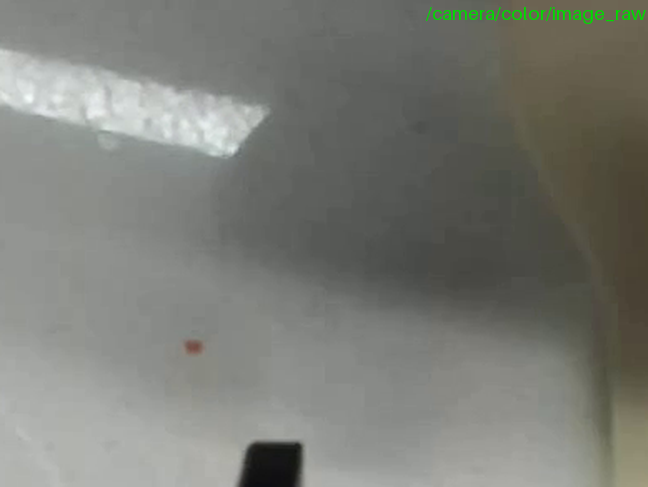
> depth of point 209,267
Maybe 6.7 inches.
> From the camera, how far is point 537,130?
Close to 6.2 inches.
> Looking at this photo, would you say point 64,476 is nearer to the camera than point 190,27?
No.
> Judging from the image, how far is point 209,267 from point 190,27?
Somewhere around 1.3 inches.
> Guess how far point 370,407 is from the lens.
Approximately 6.9 inches.
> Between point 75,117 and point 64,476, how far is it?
Straight line: 2.2 inches.
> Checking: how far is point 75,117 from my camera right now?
6.5 inches from the camera.
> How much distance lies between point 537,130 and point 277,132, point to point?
roughly 1.3 inches
